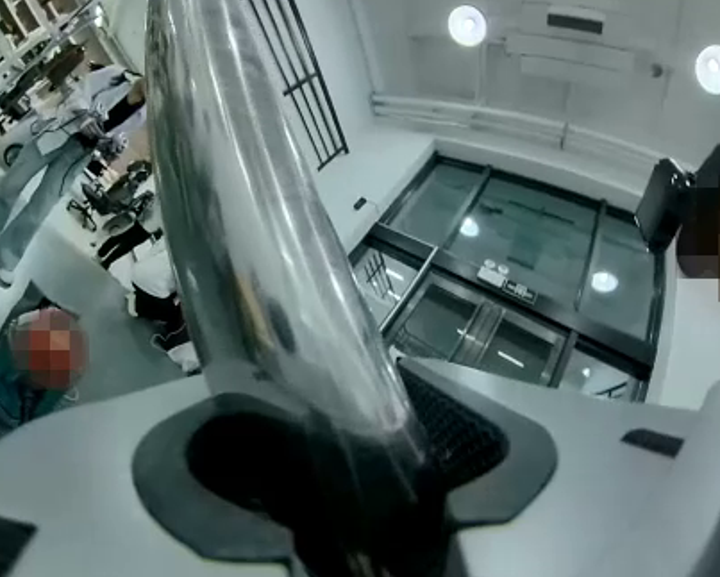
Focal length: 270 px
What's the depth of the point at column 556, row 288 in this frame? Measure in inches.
112 in.

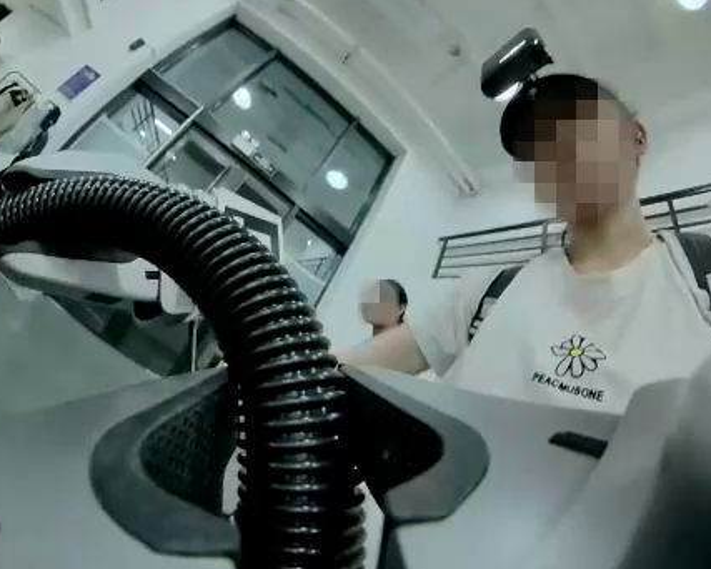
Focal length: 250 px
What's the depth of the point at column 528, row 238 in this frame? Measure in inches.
130 in.

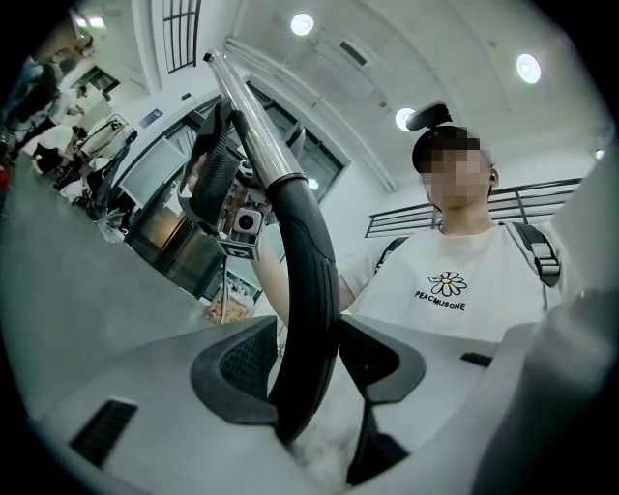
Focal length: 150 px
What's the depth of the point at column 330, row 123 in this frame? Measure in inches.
125 in.

